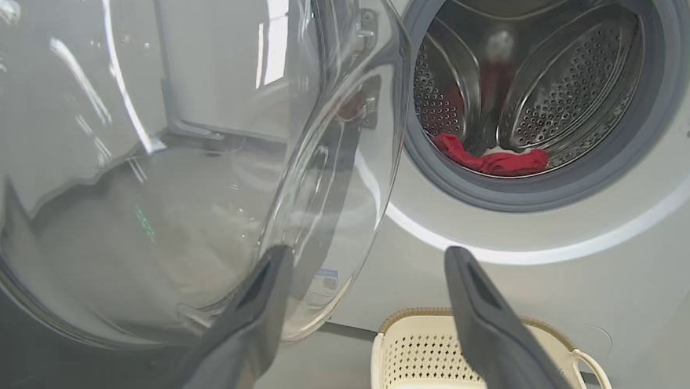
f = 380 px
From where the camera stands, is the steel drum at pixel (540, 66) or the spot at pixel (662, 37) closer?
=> spot at pixel (662, 37)
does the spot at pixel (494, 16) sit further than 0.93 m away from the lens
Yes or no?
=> no
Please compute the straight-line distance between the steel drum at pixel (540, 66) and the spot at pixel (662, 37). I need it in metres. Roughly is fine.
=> 0.36
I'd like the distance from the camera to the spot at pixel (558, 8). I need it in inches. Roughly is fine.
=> 26
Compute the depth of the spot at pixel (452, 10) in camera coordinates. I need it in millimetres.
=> 729
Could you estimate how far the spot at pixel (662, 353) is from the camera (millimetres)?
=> 661
